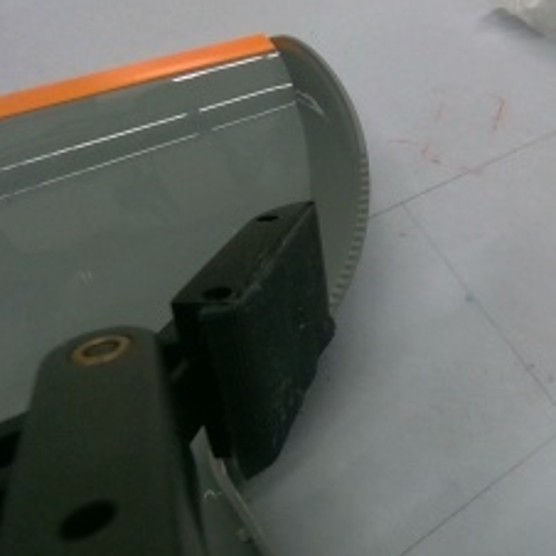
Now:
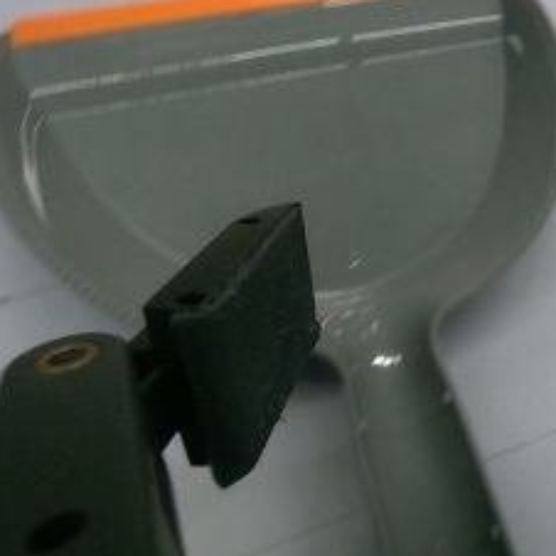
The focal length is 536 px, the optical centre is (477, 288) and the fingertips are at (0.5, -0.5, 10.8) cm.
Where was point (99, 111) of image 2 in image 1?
out of view
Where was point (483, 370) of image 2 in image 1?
[331, 476]
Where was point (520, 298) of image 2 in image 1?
[362, 377]
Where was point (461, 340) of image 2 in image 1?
[298, 448]
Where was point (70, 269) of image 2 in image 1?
out of view
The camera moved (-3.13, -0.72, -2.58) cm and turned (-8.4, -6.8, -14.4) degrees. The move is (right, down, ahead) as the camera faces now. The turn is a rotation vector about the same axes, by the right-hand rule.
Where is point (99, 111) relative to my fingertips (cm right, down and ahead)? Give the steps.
In image 1: out of view, so can't triangulate
Estimated depth ≈ 18.0 cm
Right of the camera ≈ -12.9 cm
Down from the camera ≈ -6.0 cm
Offset = (right, down, depth) - fingertips = (-12.9, -6.0, 18.0) - (0.5, -0.5, 10.8) = (-13.4, -5.5, 7.2) cm
Would closing now pinch that exact spot? no
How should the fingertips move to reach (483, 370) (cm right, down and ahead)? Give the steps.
In image 1: (331, 476)
Lens distortion: small
Corrected for the turn = (331, 476) rotated by (8.4, 6.8, 14.4) degrees = (371, 357)
Shift in x = 371 - 483 = -112 px
Pixels from centre = 371 - 477 = -106 px
Depth = (focal length · move right - pixels from centre · move ahead) / shift = (536 · (-3.13) - (-106) · (-2.58)) / (-112) = (-1677.68 - 273.48) / (-112) = -1951.16 / (-112) = 17.4 cm
Right of the camera = (x - centre x) · depth / focal length = (483 - 477) · 17.4 / 536 = 0.2 cm
Down from the camera = (y - centre y) · depth / focal length = (370 - 288) · 17.4 / 536 = 2.7 cm
Offset = (right, down, depth) - fingertips = (0.2, 2.7, 17.4) - (0.5, -0.5, 10.8) = (-0.3, 3.2, 6.6) cm
Would closing now pinch that exact spot? no
